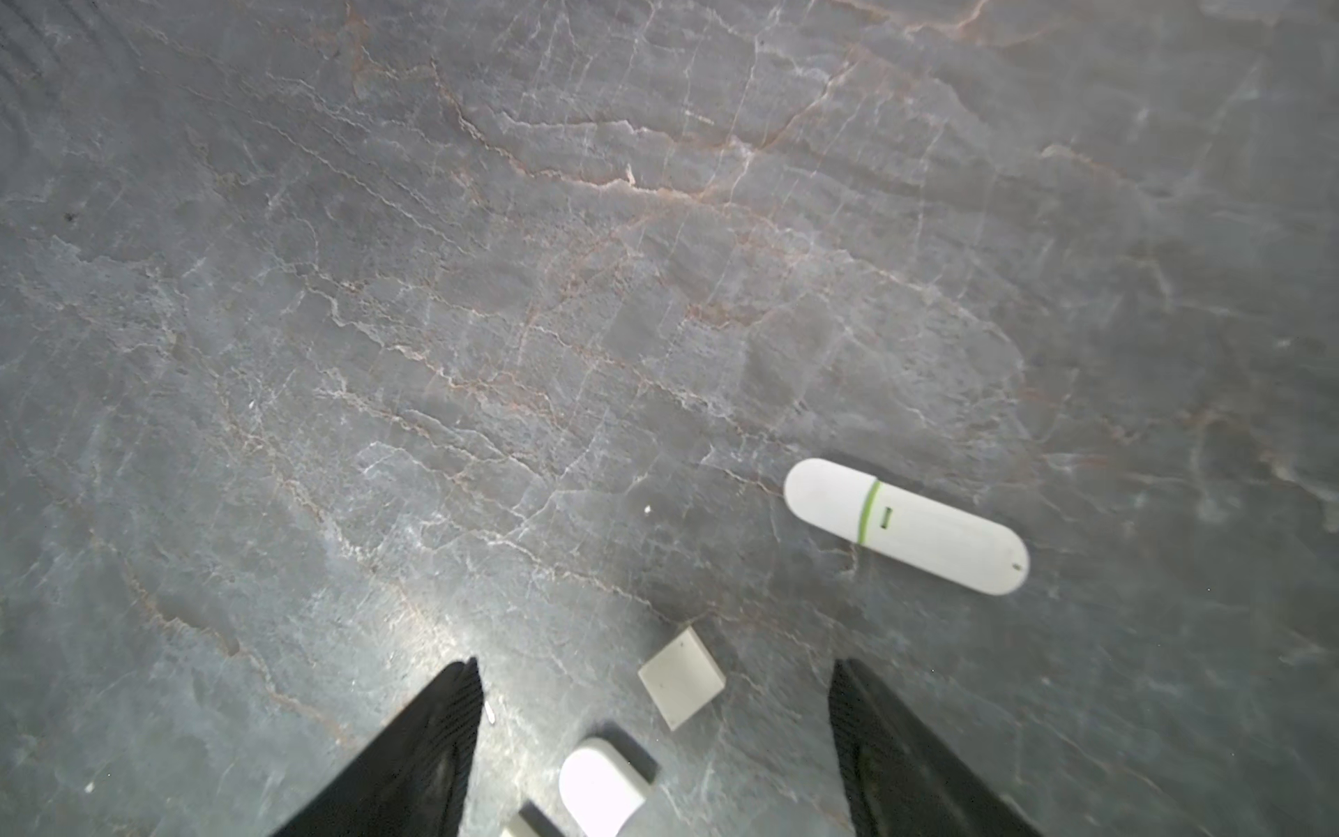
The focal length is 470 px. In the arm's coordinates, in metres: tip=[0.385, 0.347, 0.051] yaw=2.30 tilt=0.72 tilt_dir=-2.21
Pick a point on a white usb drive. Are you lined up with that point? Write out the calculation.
White usb drive: at (904, 524)
Where the gripper would land if lowered straight down: (679, 649)
Offset right in the image ≈ 0.059 m
Offset up in the image ≈ 0.030 m
Image right, in the arm's axes = (cos(yaw), sin(yaw)) = (cos(2.30), sin(2.30)) = (-0.666, 0.746)
Image up, in the arm's axes = (-sin(yaw), cos(yaw)) = (-0.746, -0.666)
Move = offset right × image right + offset up × image up = 0.059 × (-0.666, 0.746) + 0.030 × (-0.746, -0.666) = (-0.062, 0.024) m
New position = tip + move = (0.385, 0.347) + (-0.062, 0.024) = (0.323, 0.371) m
Length of the move = √((-0.062)² + 0.024²) = 0.066 m
Lined up (within 0.02 m)? 0.066 ≥ 0.02, so no
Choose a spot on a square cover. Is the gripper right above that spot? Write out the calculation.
Square cover: at (681, 678)
Where the gripper would land if lowered straight down: (679, 649)
Offset right in the image ≈ 0.000 m
Offset up in the image ≈ -0.007 m
Image right, in the arm's axes = (cos(yaw), sin(yaw)) = (cos(2.30), sin(2.30)) = (-0.666, 0.746)
Image up, in the arm's axes = (-sin(yaw), cos(yaw)) = (-0.746, -0.666)
Move = offset right × image right + offset up × image up = 0.000 × (-0.666, 0.746) + (-0.007) × (-0.746, -0.666) = (0.005, 0.005) m
New position = tip + move = (0.385, 0.347) + (0.005, 0.005) = (0.390, 0.352) m
Length of the move = √(0.005² + 0.005²) = 0.007 m
Lined up (within 0.02 m)? 0.007 < 0.02, so yes
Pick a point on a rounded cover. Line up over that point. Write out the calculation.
Rounded cover: at (601, 789)
Where the gripper would land if lowered straight down: (679, 649)
Offset right in the image ≈ -0.021 m
Offset up in the image ≈ -0.032 m
Image right, in the arm's axes = (cos(yaw), sin(yaw)) = (cos(2.30), sin(2.30)) = (-0.666, 0.746)
Image up, in the arm's axes = (-sin(yaw), cos(yaw)) = (-0.746, -0.666)
Move = offset right × image right + offset up × image up = -0.021 × (-0.666, 0.746) + (-0.032) × (-0.746, -0.666) = (0.038, 0.006) m
New position = tip + move = (0.385, 0.347) + (0.038, 0.006) = (0.423, 0.353) m
Length of the move = √(0.038² + 0.006²) = 0.038 m
Lined up before moving (within 0.02 m)? 0.038 ≥ 0.02, so no
